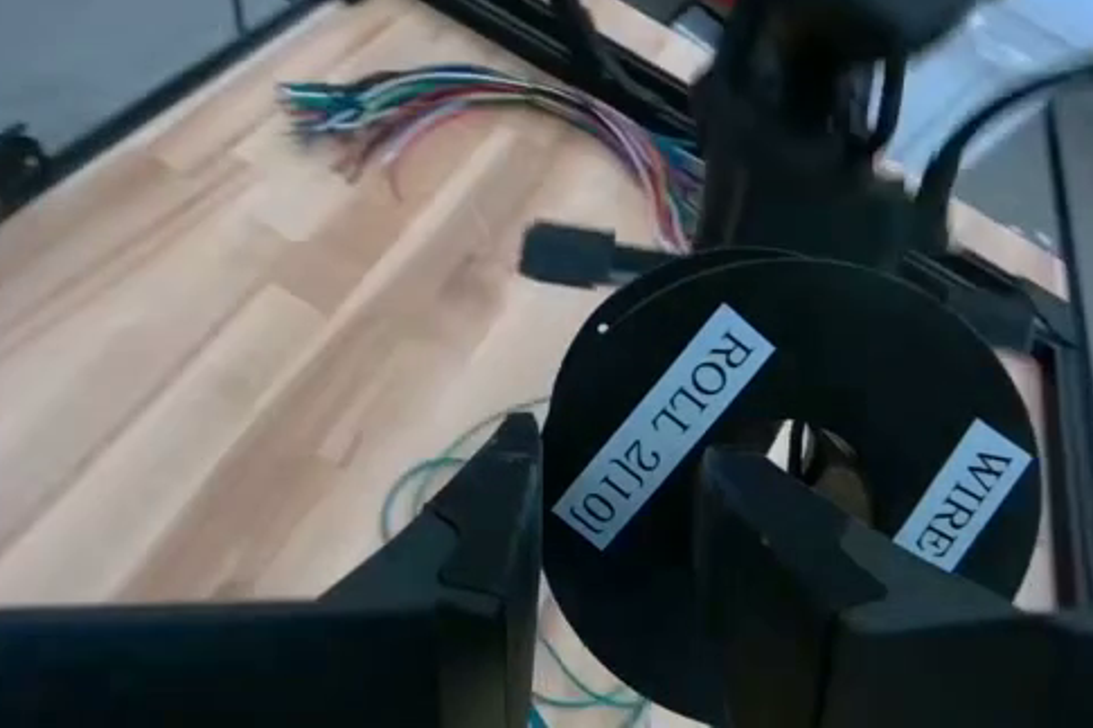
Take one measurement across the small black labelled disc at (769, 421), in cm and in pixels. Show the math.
Physical size ~ 6.8 cm
Endpoints: (558, 601), (920, 293)
Size in the image = sqrt((920 - 558)**2 + (601 - 293)**2) = 475 px
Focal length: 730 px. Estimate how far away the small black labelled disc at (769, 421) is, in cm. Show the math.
Depth = focal length * physical size / size in the image = 730 * 6.8 / 475 = 10.5 cm
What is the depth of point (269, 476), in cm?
38.8
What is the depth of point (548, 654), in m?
0.384
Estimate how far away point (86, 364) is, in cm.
39.0
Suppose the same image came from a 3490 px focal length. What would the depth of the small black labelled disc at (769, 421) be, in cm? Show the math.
Depth = focal length * physical size / size in the image = 3490 * 6.8 / 475 = 50.0 cm
